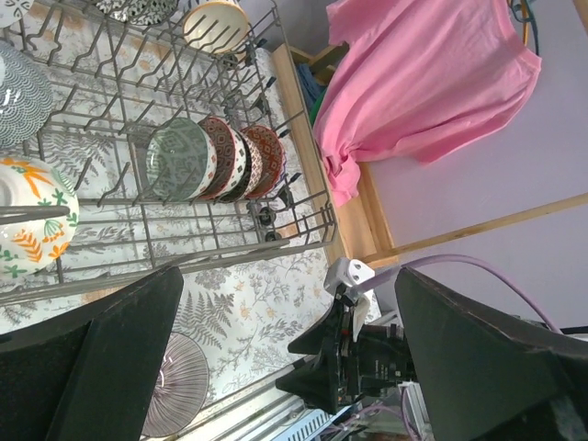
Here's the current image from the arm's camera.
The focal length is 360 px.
sideways move needed to align with the orange floral bowl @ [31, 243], in centimeters?
left by 23.1 cm
How far is the orange floral bowl beyond where the jaws currently end, along the gripper axis, in centimeters?
about 10.7 cm
